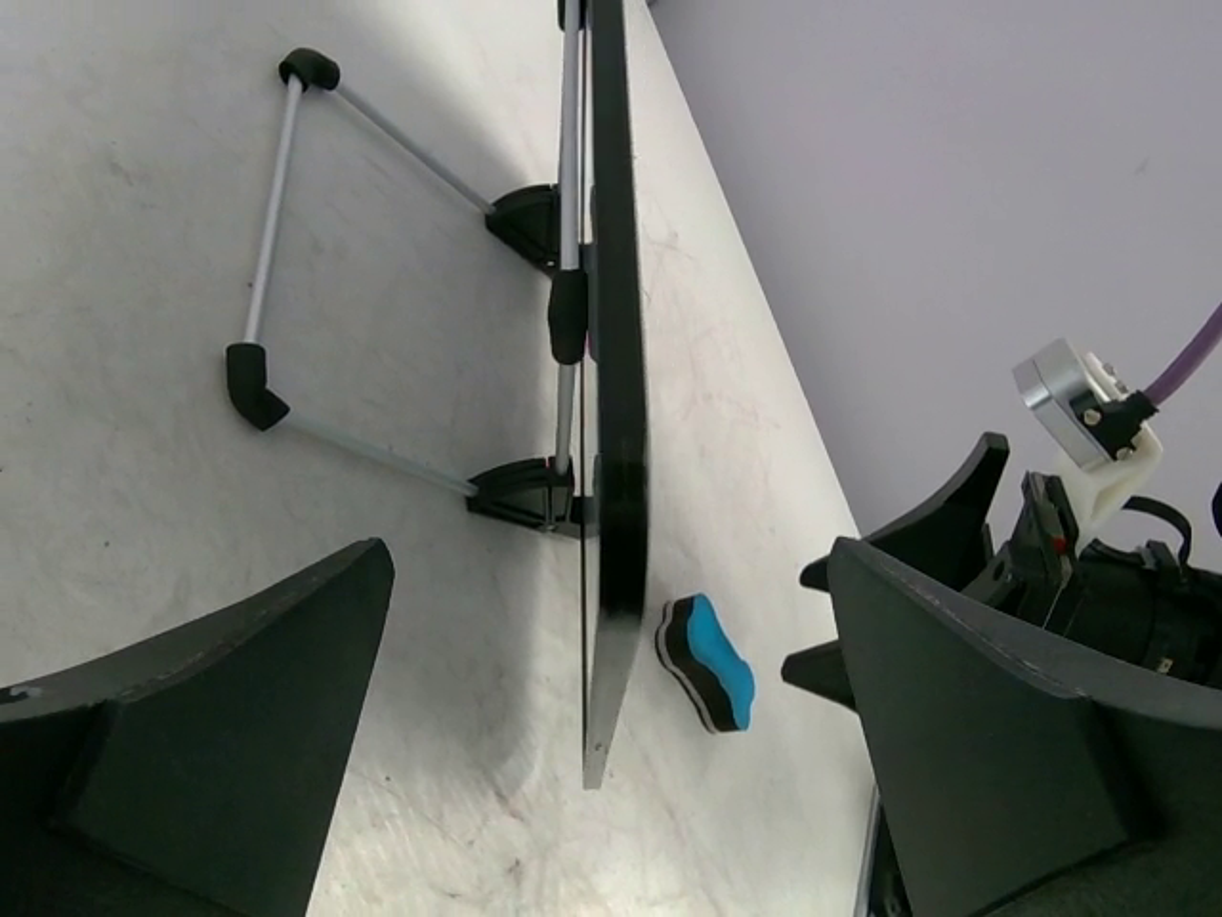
For this image, determine the depth of the blue eraser. Roughly is fine.
Answer: About 36 cm
How long is the blue eraser, as best you can tell? Roughly is fine.
Answer: About 7 cm
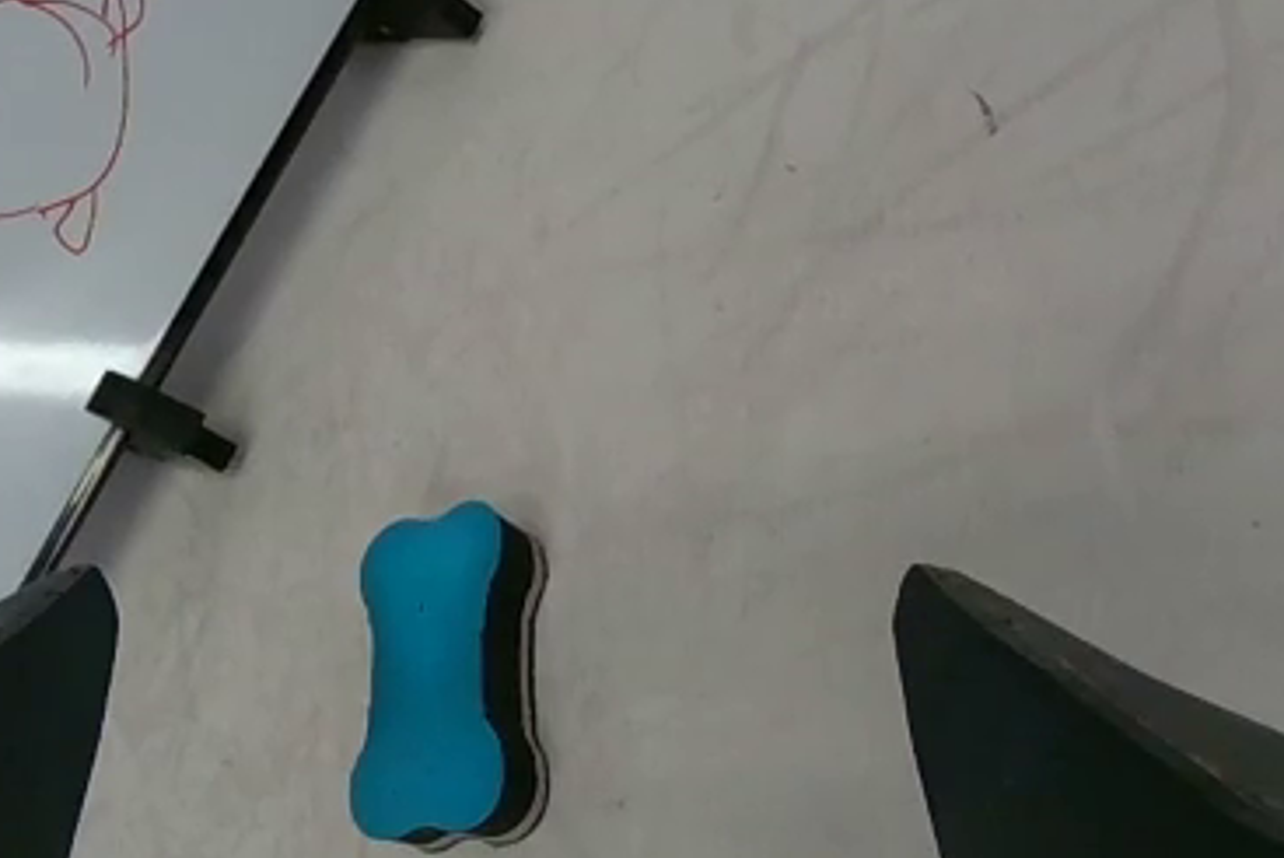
For this image, determine the depth of the blue eraser. Roughly is fine.
Answer: About 28 cm
